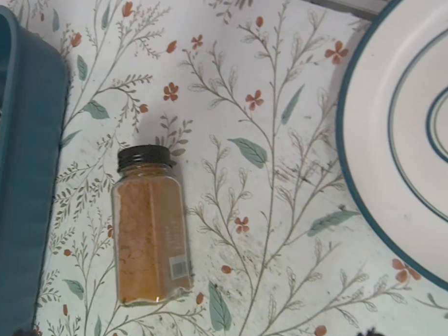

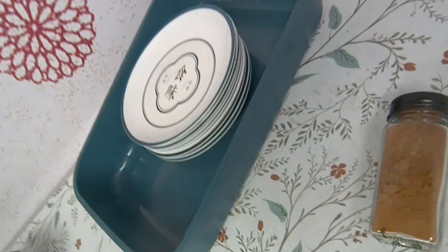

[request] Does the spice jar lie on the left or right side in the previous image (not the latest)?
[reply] Left
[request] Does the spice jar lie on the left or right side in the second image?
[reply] Right
